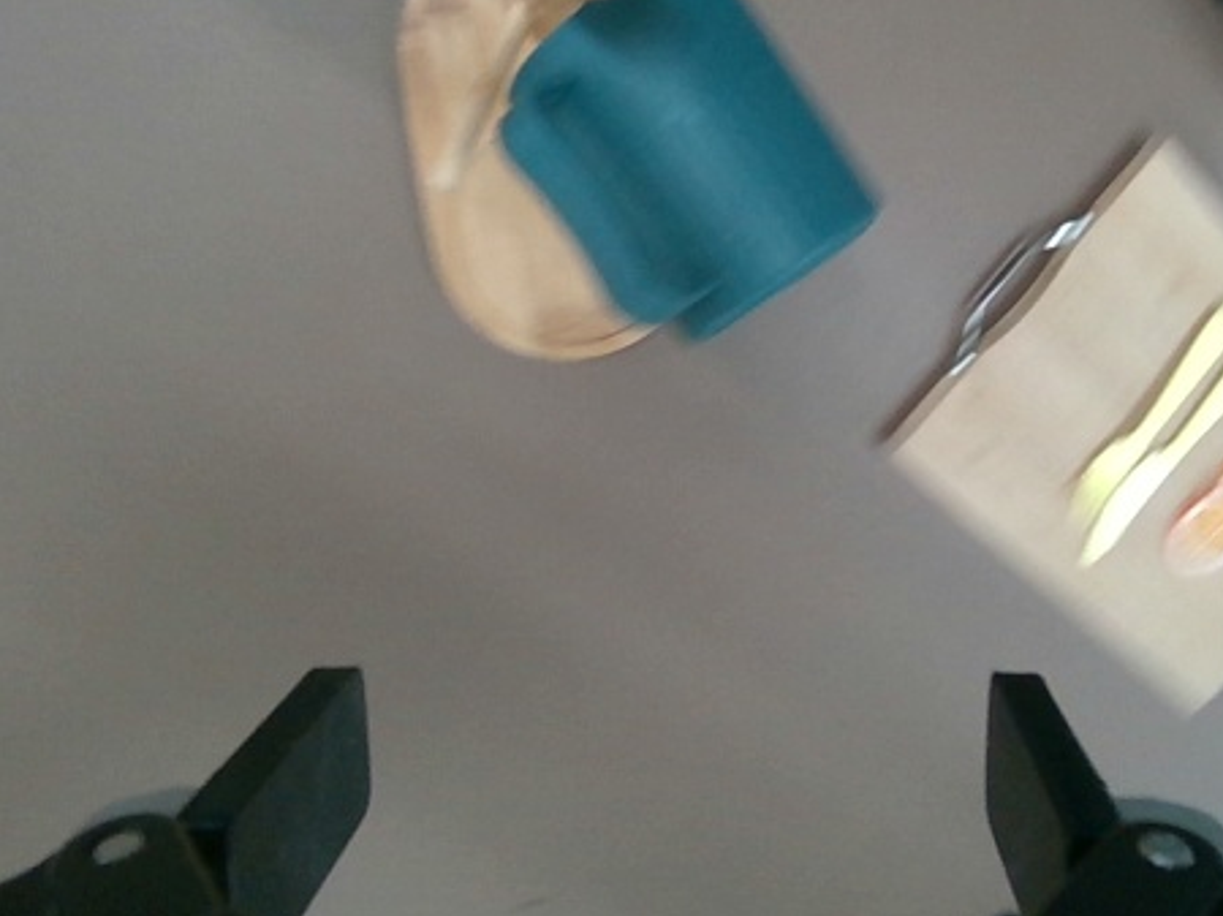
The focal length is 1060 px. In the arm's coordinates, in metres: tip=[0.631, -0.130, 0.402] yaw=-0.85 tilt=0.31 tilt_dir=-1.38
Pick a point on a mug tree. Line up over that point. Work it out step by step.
Mug tree: at (506, 232)
Going straight down, the gripper lands at: (513, 281)
Offset right in the image ≈ -0.001 m
Offset up in the image ≈ 0.025 m
Image right, in the arm's axes = (cos(yaw), sin(yaw)) = (cos(-0.85), sin(-0.85)) = (0.660, -0.751)
Image up, in the arm's axes = (-sin(yaw), cos(yaw)) = (0.751, 0.660)
Move = offset right × image right + offset up × image up = -0.001 × (0.660, -0.751) + 0.025 × (0.751, 0.660) = (0.018, 0.017) m
New position = tip + move = (0.631, -0.130) + (0.018, 0.017) = (0.649, -0.113) m
Distance to move = √(0.018² + 0.017²) = 0.025 m
Lined up to begin with (within 0.02 m)? 0.025 ≥ 0.02, so no
